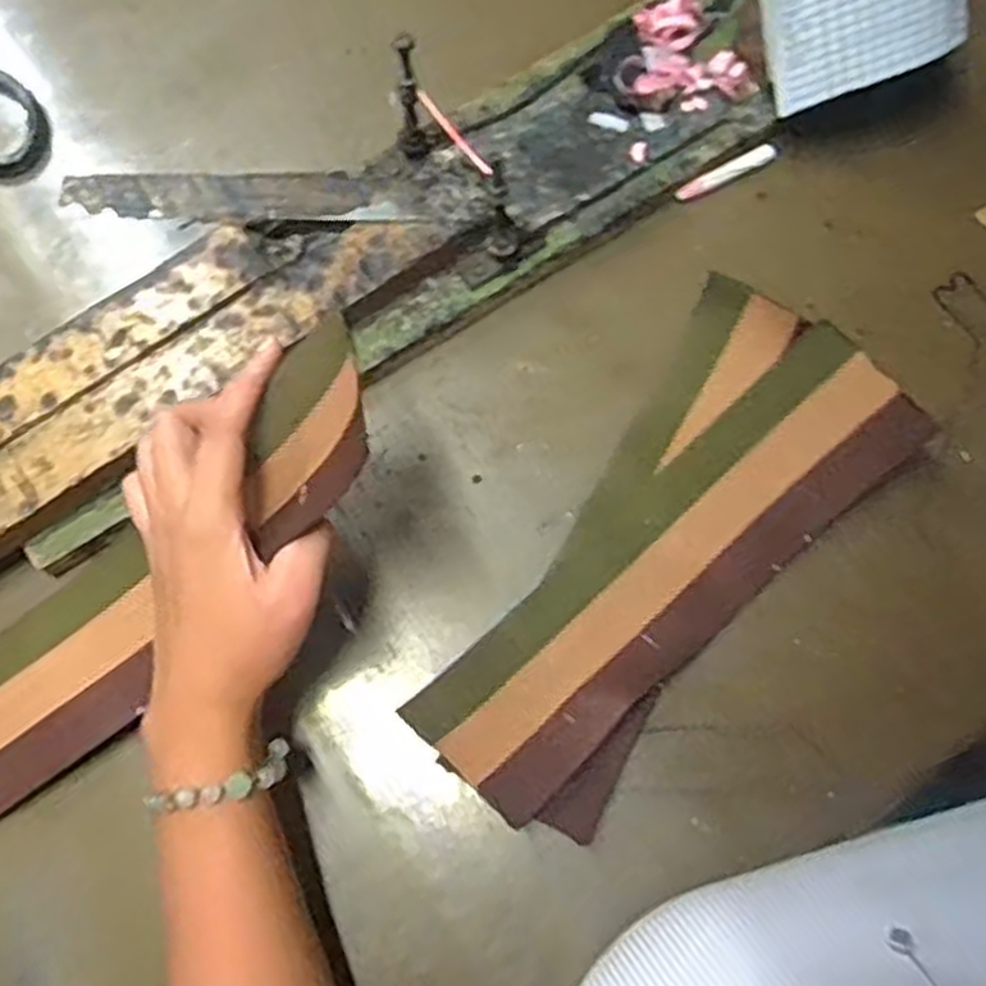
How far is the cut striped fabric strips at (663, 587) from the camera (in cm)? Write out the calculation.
Edges: (842, 333), (459, 777)
Actual size ≈ 28.0 cm
Size in pixels = √((842 - 459)² + (777 - 333)²) = 586 px
Focal length ≈ 900 px
Distance = focal length × actual size / size in pixels = 900 × 28.0 / 586 = 43.0 cm
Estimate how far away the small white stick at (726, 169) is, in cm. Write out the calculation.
Edges: (675, 198), (776, 149)
Actual size ≈ 6.3 cm
Size in pixels = √((776 - 675)² + (198 - 149)²) = 112 px
Distance = focal length × actual size / size in pixels = 900 × 6.3 / 112 = 50.6 cm
